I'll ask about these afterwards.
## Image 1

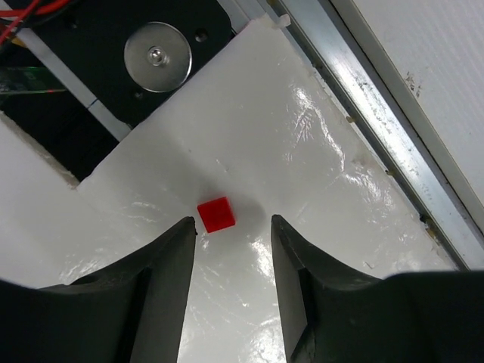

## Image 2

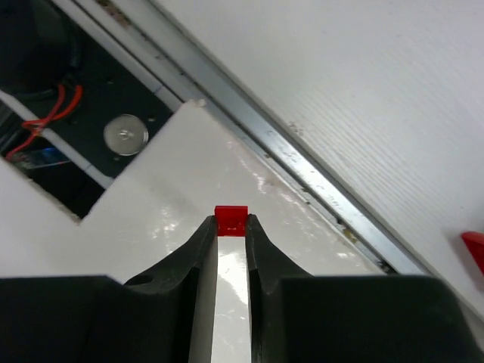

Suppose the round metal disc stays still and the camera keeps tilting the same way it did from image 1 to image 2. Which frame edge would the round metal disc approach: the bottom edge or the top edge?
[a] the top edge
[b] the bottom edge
b
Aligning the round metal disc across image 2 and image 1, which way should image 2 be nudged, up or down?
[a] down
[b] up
b
